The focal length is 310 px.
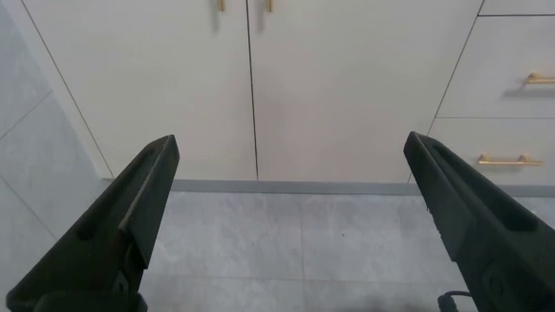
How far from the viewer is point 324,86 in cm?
65.8

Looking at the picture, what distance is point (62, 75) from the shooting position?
2.099ft

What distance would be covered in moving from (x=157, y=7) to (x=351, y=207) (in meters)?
0.736

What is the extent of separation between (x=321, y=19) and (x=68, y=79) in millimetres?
535

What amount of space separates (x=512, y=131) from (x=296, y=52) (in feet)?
1.813

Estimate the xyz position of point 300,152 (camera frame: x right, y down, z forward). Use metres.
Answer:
(0.056, -0.010, 0.793)

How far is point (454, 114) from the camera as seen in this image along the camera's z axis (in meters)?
0.706

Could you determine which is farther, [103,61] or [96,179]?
[96,179]

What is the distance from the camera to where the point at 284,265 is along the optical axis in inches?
32.54

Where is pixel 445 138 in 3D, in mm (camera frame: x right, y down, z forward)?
(403, -41, 758)

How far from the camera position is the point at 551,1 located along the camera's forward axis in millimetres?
543

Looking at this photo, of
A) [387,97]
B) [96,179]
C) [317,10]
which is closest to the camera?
[317,10]

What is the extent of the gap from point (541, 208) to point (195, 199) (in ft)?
3.389

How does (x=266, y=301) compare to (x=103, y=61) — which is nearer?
(x=103, y=61)

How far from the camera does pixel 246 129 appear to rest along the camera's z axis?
74.0 centimetres

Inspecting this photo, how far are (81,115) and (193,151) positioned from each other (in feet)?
0.875

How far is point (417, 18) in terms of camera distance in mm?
562

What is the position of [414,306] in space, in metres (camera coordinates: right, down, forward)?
(0.328, 0.364, 0.754)

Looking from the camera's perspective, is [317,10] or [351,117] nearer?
[317,10]

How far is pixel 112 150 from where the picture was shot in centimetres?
78.6

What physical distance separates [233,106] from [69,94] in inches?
14.25

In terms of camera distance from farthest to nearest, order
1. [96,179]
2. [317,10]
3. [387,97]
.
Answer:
[96,179]
[387,97]
[317,10]

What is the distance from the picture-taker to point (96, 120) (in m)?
0.721
